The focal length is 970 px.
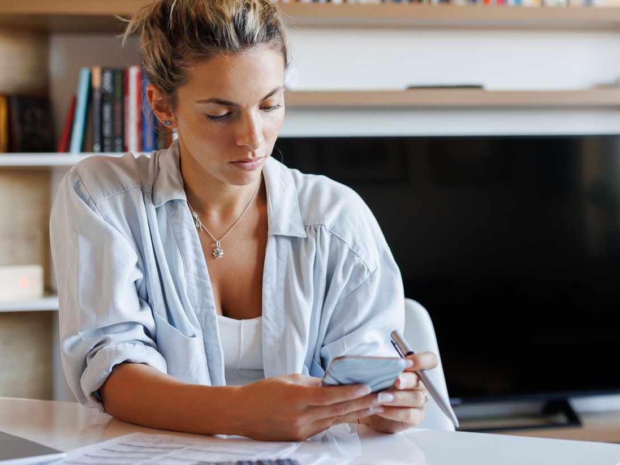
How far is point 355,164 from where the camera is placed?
8.61ft

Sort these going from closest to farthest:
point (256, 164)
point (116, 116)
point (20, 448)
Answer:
point (20, 448), point (256, 164), point (116, 116)

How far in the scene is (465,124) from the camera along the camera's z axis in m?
2.74

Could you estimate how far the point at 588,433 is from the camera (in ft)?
8.21

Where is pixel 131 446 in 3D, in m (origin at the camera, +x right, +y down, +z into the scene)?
(-0.19, 0.23, 1.06)

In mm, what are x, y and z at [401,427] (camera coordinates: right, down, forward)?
(104, 220, 1099)

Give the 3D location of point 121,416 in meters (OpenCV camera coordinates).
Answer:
(-0.23, 0.22, 1.21)

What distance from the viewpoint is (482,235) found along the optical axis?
2633 mm

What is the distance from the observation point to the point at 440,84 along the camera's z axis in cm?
268

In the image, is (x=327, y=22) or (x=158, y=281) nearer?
(x=158, y=281)

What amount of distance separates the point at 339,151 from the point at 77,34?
2.68 ft

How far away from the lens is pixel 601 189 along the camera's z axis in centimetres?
266

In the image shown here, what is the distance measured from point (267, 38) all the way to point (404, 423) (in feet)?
2.06

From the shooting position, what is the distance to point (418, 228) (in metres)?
2.63

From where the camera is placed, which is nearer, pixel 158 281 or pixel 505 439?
pixel 505 439

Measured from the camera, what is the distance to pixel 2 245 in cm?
269

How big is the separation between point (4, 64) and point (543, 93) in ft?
4.75

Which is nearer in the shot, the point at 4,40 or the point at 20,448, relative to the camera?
the point at 20,448

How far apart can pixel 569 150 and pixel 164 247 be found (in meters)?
1.55

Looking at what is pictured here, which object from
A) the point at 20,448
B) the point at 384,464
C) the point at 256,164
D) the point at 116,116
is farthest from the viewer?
the point at 116,116

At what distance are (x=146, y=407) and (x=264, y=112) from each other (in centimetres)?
47

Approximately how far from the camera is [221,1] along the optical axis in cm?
141

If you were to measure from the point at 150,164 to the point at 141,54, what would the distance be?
0.18 metres
